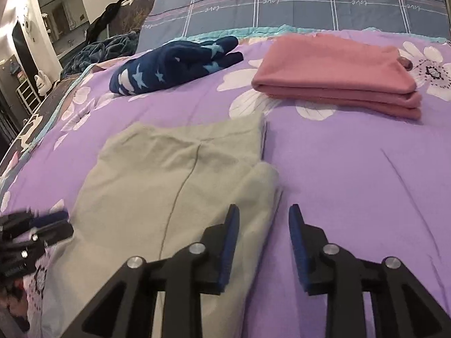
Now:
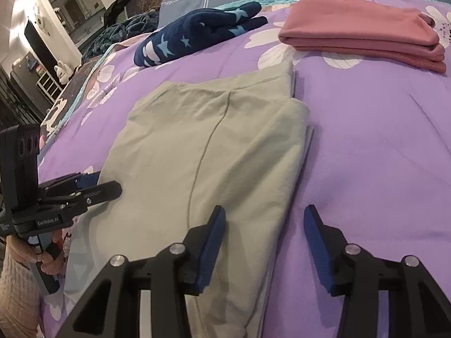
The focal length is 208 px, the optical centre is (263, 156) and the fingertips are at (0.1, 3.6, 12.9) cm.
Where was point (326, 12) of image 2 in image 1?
[302, 55]
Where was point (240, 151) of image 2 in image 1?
[208, 214]
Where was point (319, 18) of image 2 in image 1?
[294, 63]
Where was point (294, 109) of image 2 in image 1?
[263, 174]
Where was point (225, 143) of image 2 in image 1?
[194, 202]
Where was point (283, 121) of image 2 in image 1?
[252, 186]
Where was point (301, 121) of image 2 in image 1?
[269, 186]
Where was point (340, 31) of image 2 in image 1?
[314, 80]
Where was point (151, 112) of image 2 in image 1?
[120, 155]
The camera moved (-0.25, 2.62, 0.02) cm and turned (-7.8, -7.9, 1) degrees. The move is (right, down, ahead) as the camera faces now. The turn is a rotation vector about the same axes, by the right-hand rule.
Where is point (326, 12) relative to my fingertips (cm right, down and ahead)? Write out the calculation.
Match in image 1: (302, 55)
Lens distortion: too large to triangulate
Depth by eye: about 21.5 cm
Right of the camera: about 8.3 cm
Down from the camera: about -18.9 cm
Offset = (right, down, depth) - fingertips = (8.3, -18.9, 21.5) - (0.1, 3.6, 12.9) = (8.2, -22.5, 8.6) cm
Would closing now pinch that exact spot? no
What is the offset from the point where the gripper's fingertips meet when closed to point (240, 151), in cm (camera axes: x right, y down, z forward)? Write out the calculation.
Match in image 1: (208, 214)
Lens distortion: small
With the camera's turn undone = (208, 214) rotated by (7.8, 7.9, -1) degrees = (240, 184)
Disparity in y = 184 - 151 = 33 px
Pixels from centre = 184 - 156 = 28 px
Depth = (focal length * move down - pixels from centre * move ahead) / disparity = (208 * 2.62 - 28 * 0.02) / 33 = (544.96 - 0.56) / 33 = 544.4 / 33 = 16.5 cm
Right of the camera = (x - centre x) * depth / focal length = (240 - 263) * 16.5 / 208 = -1.8 cm
Down from the camera = (y - centre y) * depth / focal length = (151 - 156) * 16.5 / 208 = -0.4 cm
Offset = (right, down, depth) - fingertips = (-1.8, -0.4, 16.5) - (0.1, 3.6, 12.9) = (-1.9, -4.0, 3.6) cm
Would closing now pinch that exact spot? no
